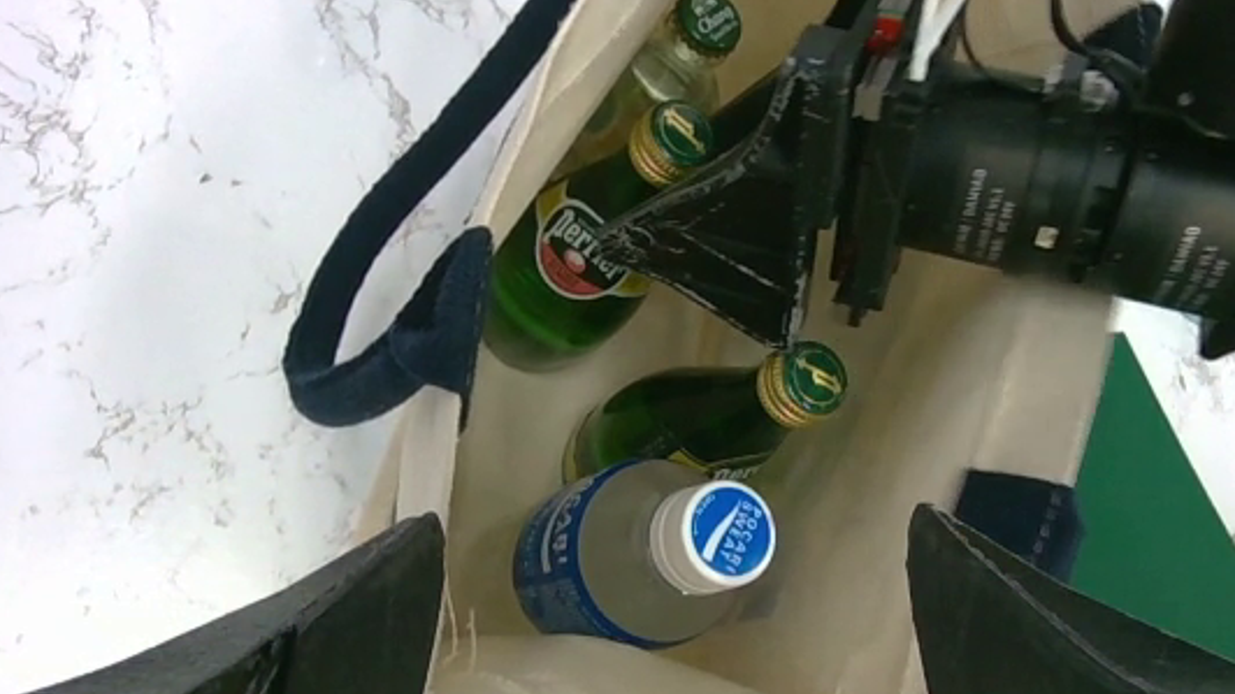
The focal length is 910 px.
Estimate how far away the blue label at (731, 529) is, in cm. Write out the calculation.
Actual span ≈ 2.4 cm
Edges: (731, 488), (731, 576)
Span in pixels = 576 - 488 = 88 px
Distance = focal length × actual span / span in pixels = 910 × 2.4 / 88 = 24.8 cm
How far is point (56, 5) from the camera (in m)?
0.405
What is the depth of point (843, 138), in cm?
24.4
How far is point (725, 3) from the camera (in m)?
0.346
